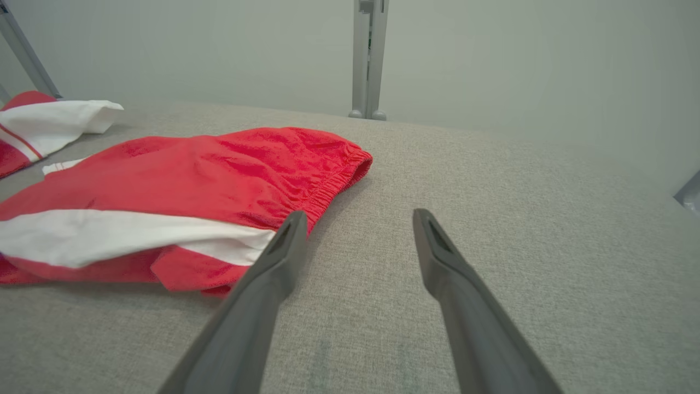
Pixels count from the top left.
**Question:** The point at column 419, row 119: how much farther than the shorts at column 180, row 180?
**Answer:** 21.6 inches.

**Question:** What's the length of the vector from the shorts at column 180, row 180 to the point at column 593, row 152?
**Answer:** 19.8 inches.

**Question:** Estimate the camera's range to the point at column 327, row 50.
**Answer:** 25.6 inches.

**Question:** Which of the point at column 239, row 167 and the point at column 229, row 71 is the camera farther from?
**Answer:** The point at column 229, row 71.

**Question:** What's the camera depth reading for the point at column 593, row 152?
**Answer:** 14.6 inches.

